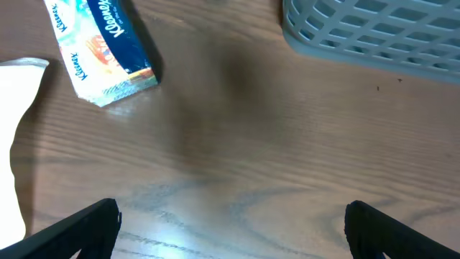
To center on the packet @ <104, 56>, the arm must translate left.
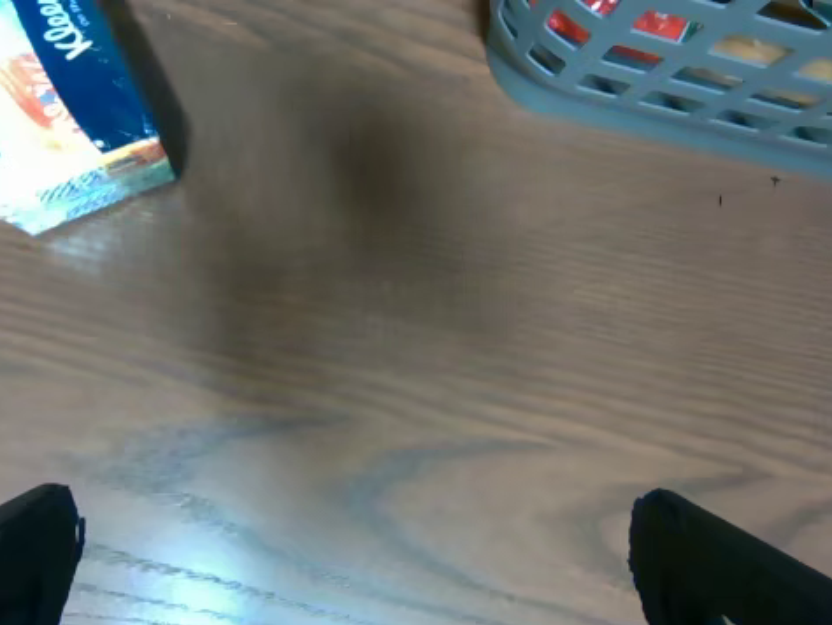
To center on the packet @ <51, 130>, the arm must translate left.
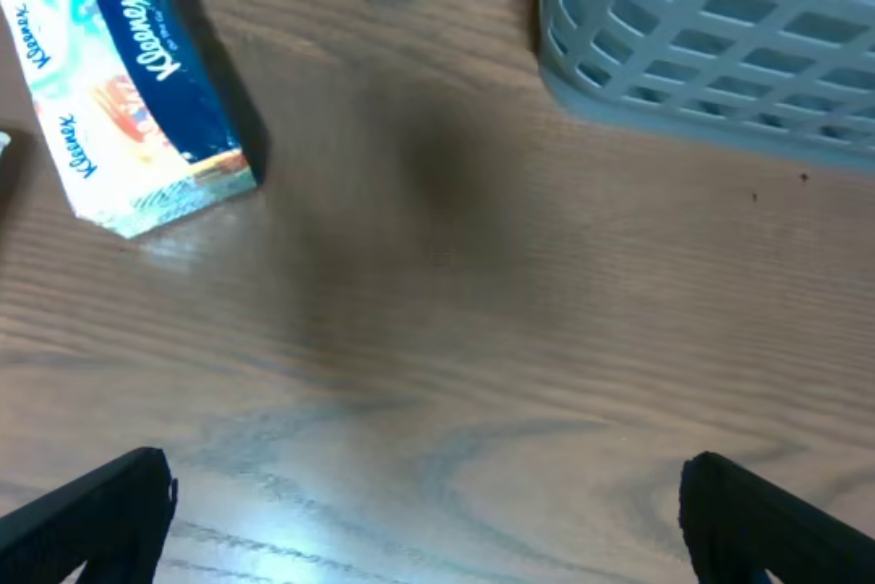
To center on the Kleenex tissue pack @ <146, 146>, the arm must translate left.
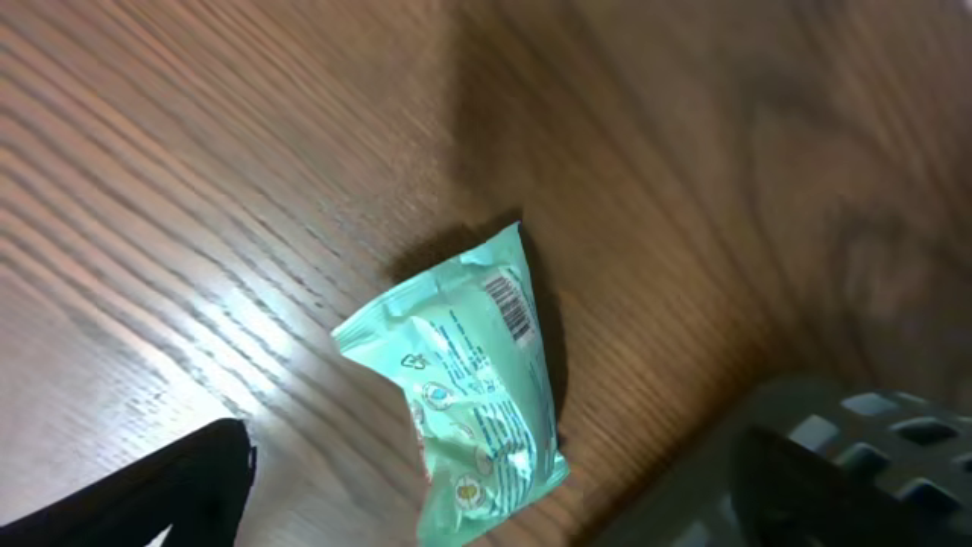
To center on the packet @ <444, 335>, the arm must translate left.
